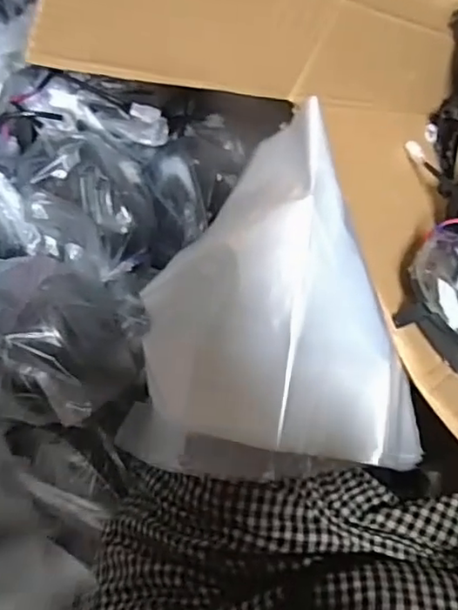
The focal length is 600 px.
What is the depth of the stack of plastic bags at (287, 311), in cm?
43.8
